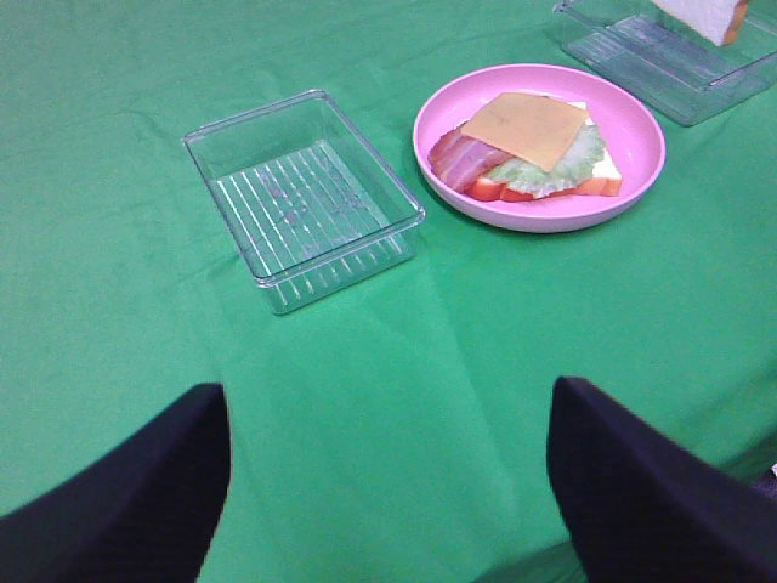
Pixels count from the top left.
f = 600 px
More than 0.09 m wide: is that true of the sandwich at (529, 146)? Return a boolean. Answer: true
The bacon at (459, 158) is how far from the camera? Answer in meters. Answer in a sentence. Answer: From where the picture was taken, the bacon at (459, 158) is about 0.504 m away.
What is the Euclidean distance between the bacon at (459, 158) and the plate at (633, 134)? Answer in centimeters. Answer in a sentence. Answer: The bacon at (459, 158) and the plate at (633, 134) are 16.1 cm apart.
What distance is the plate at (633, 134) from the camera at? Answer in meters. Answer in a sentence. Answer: The range from the camera to the plate at (633, 134) is 0.533 m.
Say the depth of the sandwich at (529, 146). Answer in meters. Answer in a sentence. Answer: The depth of the sandwich at (529, 146) is 0.503 m.
